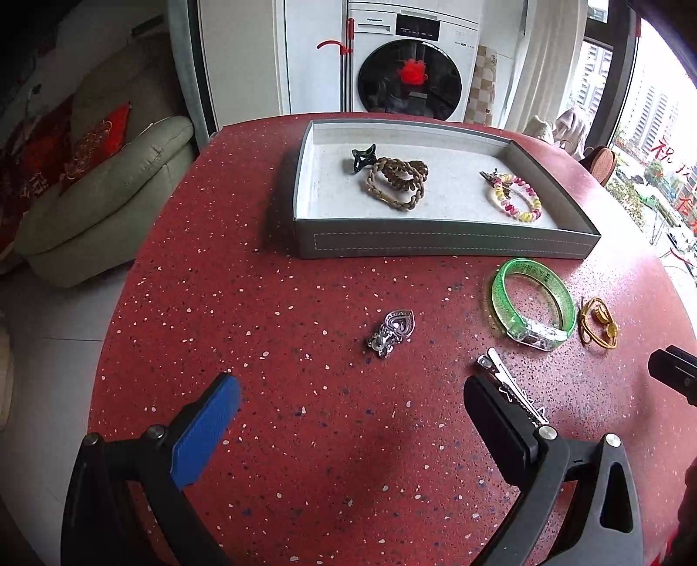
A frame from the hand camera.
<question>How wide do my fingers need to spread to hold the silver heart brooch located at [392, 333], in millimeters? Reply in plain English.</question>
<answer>Side to side, the width of the silver heart brooch located at [392, 333] is about 16mm.</answer>
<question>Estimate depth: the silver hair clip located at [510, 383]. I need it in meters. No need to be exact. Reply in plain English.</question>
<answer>Measured from the camera, the silver hair clip located at [510, 383] is 0.13m away.</answer>
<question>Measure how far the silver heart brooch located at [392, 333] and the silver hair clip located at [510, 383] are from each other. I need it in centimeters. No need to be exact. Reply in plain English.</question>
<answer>The direct distance between the silver heart brooch located at [392, 333] and the silver hair clip located at [510, 383] works out to 8cm.</answer>
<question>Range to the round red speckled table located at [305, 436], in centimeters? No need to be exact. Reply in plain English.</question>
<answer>The round red speckled table located at [305, 436] appears at a camera distance of 12cm.</answer>
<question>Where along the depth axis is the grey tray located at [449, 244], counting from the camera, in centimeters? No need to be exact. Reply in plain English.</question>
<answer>Measured from the camera, the grey tray located at [449, 244] is 18cm away.</answer>
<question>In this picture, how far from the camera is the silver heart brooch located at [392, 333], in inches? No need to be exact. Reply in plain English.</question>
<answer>From where the picture was taken, the silver heart brooch located at [392, 333] is about 6in away.</answer>
